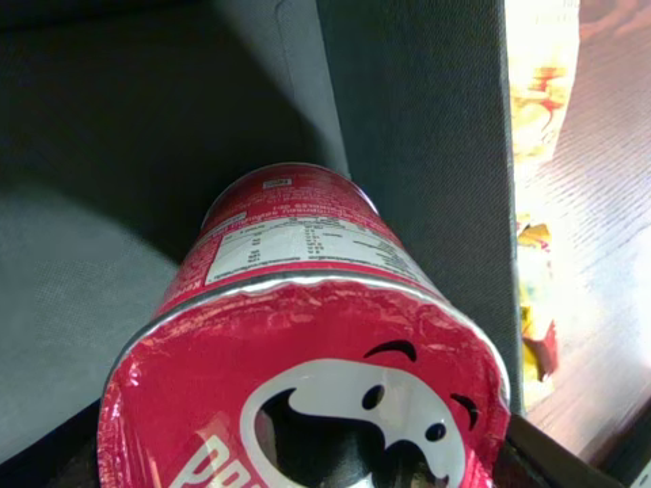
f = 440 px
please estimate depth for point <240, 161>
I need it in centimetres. 16.4 cm
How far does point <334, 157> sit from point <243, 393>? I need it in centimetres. 14.1 cm
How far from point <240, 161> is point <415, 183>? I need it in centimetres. 6.5 cm
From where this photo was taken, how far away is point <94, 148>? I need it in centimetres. 13.5 cm
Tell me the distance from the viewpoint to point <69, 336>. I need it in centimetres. 14.1 cm
